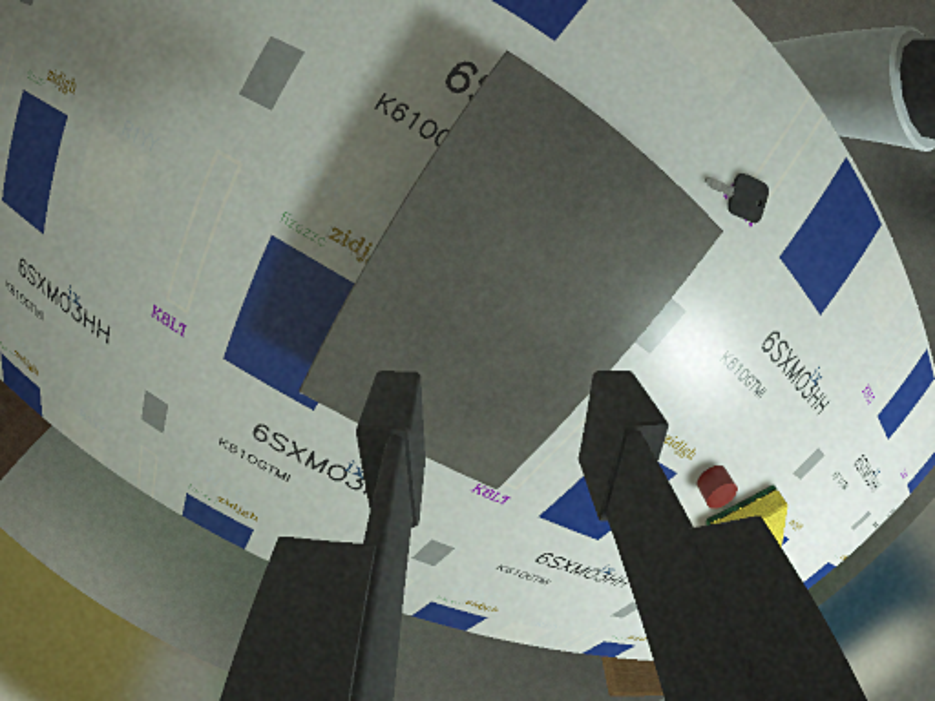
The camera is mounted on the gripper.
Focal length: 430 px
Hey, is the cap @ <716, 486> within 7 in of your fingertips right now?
nope

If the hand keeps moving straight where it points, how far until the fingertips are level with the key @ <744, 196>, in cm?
12.6 cm

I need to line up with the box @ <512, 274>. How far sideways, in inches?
0.5 in right

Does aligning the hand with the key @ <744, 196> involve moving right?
yep

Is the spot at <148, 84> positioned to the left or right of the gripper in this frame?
left

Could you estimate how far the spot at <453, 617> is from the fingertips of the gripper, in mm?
385 mm

